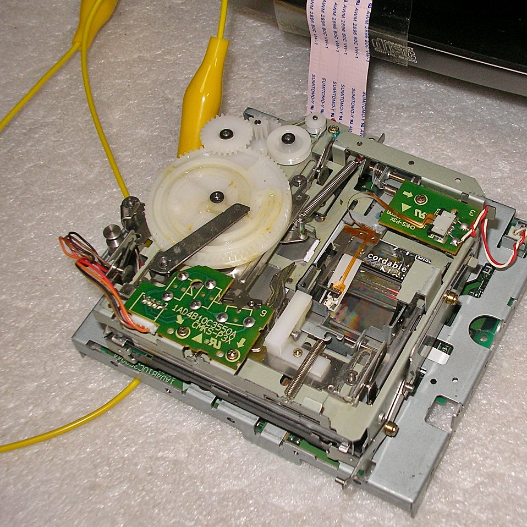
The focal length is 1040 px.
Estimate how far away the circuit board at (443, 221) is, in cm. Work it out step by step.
Endpoints: (391, 200), (466, 232)
Actual span ≈ 2.7 cm
Apparent span = √((466 - 391)² + (232 - 200)²) = 82 px
Distance = focal length × actual span / apparent span = 1040 × 2.7 / 82 = 34.2 cm
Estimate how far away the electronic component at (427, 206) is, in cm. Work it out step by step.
Endpoints: (390, 200), (466, 233)
Actual span ≈ 2.7 cm
Apparent span = √((466 - 390)² + (233 - 200)²) = 83 px
Distance = focal length × actual span / apparent span = 1040 × 2.7 / 83 = 33.8 cm
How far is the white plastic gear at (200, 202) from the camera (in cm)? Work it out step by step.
Endpoints: (145, 209), (292, 209)
Actual span ≈ 4.8 cm
Apparent span = 292 - 145 = 147 px
Distance = focal length × actual span / apparent span = 1040 × 4.8 / 147 = 34.0 cm
